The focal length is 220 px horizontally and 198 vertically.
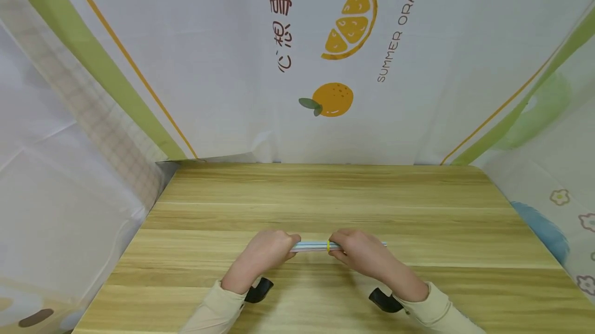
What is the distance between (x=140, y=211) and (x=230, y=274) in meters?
0.375

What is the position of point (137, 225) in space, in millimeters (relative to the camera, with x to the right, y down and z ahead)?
(-419, 164, 558)

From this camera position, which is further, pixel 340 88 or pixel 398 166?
pixel 398 166

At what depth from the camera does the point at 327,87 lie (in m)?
0.481

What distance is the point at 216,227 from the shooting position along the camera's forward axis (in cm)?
56.6

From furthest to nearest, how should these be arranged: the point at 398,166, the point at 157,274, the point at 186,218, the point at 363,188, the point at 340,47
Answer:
the point at 398,166 > the point at 363,188 > the point at 186,218 > the point at 157,274 > the point at 340,47

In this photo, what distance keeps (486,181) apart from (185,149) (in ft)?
2.955

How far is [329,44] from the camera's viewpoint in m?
0.405

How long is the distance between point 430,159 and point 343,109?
0.393 m

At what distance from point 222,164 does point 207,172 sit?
2.12 inches

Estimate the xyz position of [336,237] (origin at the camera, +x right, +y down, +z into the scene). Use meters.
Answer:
(0.065, 0.147, 0.409)

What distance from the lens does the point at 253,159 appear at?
70.5cm

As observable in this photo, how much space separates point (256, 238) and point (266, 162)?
0.377m

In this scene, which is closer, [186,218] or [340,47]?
[340,47]

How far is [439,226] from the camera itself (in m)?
0.556

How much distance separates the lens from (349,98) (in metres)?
0.509

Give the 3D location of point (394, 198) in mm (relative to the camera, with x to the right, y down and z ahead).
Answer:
(264, 98, 626)

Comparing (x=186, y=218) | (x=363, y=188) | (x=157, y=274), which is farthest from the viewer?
(x=363, y=188)

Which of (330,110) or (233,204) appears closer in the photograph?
(330,110)

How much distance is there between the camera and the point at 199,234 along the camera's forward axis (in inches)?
21.69

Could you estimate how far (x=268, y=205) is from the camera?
614mm

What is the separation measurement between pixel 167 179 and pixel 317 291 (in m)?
0.593

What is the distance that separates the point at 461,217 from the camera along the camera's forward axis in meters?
0.572
